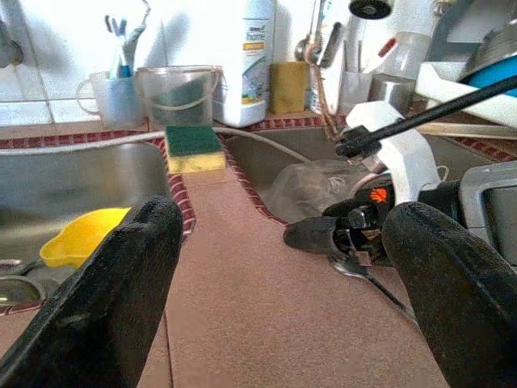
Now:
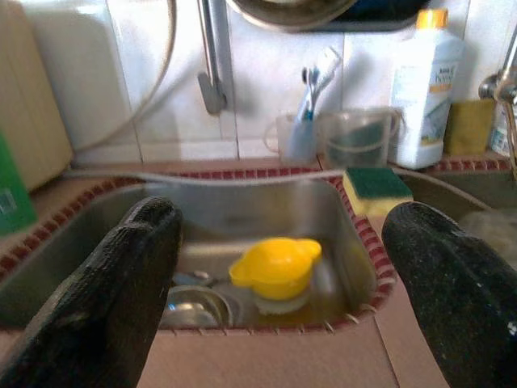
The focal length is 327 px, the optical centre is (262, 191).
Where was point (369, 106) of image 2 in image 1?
[196, 64]
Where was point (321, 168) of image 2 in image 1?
[147, 130]
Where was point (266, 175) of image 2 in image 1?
[85, 140]
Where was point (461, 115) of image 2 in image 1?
[281, 76]
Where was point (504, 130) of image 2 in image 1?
[316, 91]
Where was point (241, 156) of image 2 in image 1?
[56, 120]
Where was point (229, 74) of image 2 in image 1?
[19, 16]
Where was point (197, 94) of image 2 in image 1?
out of view
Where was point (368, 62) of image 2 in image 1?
[187, 15]
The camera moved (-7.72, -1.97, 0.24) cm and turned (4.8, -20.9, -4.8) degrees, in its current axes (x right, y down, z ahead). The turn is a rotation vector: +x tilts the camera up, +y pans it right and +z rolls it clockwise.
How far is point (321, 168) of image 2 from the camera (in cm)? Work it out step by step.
Match in image 1: (147, 130)
Lens distortion: small
Corrected for the turn = (147, 130) rotated by (-4.8, 20.9, 4.8) degrees = (275, 157)
Parallax in x = 275 - 321 = -46 px
Pixels from centre = 275 - 262 = 13 px
Depth = (focal length · move right - pixels from centre · move ahead) / parallax = (327 · (-7.72) - 13 · 0.24) / (-46) = (-2524.44 - 3.12) / (-46) = -2527.56 / (-46) = 54.9 cm
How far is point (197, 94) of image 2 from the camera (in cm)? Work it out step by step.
Match in image 1: out of view, so can't triangulate
Estimated depth ≈ 57.5 cm
